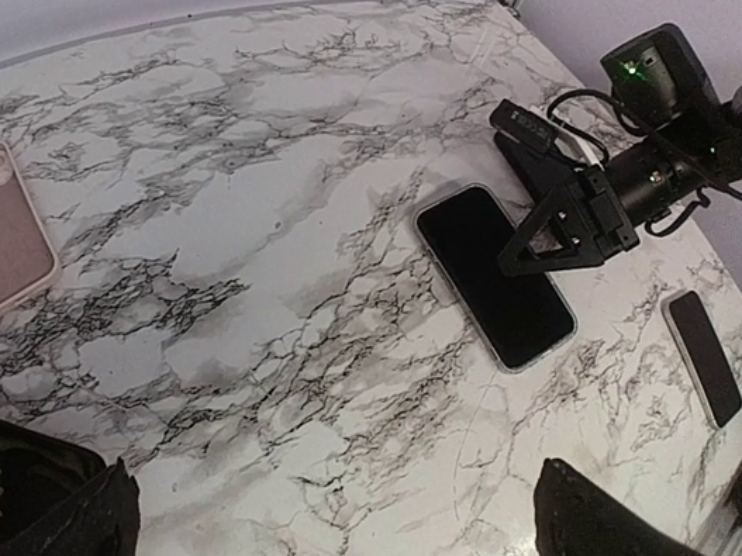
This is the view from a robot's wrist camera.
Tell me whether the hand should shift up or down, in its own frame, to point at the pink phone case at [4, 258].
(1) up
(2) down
(2)
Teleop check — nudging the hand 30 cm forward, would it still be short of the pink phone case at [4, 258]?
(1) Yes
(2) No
(2)
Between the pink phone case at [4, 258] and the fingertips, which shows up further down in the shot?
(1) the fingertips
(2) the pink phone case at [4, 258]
(1)
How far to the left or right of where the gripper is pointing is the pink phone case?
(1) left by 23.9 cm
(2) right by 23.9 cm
(1)
